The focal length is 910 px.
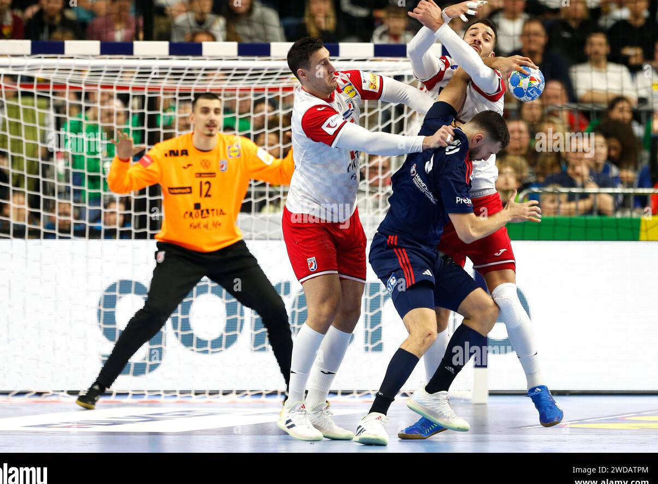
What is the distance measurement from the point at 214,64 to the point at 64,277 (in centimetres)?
219

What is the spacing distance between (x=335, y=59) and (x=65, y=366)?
3.42 m

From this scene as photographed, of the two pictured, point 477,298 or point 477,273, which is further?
point 477,273

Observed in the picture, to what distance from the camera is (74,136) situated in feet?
26.6

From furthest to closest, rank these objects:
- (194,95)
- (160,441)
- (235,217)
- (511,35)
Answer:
(511,35) → (194,95) → (235,217) → (160,441)

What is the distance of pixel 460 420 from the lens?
17.0 ft

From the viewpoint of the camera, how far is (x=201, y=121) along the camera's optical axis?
676cm

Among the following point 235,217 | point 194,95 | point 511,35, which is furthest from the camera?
point 511,35

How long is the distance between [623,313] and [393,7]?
4.83 m

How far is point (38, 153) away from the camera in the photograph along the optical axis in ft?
27.3

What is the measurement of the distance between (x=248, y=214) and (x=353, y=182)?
332 centimetres

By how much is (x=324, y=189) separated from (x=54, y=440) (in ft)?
6.51

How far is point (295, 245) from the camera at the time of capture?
16.9ft

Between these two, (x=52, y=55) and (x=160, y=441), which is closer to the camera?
(x=160, y=441)

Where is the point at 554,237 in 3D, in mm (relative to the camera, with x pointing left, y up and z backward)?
(-1933, 35, -7824)

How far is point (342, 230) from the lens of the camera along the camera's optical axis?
520 centimetres

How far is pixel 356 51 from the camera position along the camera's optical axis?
23.0 ft

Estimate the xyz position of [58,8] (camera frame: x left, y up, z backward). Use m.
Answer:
(3.01, 2.60, -10.09)

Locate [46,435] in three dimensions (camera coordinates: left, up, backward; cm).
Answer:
(155, -106, -499)

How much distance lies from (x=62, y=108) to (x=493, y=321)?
555cm

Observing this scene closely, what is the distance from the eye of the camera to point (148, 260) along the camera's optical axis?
772 cm

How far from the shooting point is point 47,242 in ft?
25.2
